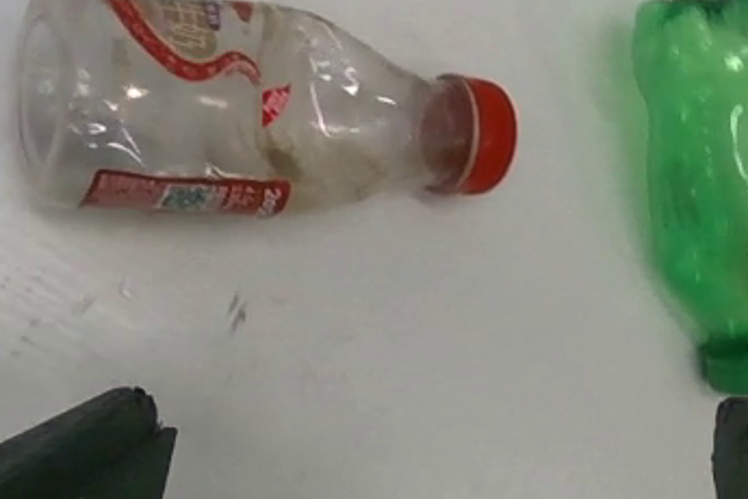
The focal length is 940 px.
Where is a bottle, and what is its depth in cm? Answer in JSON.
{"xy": [204, 107], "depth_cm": 24.6}
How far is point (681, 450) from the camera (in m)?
0.391
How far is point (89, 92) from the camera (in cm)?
22.9
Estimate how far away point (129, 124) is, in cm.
23.4
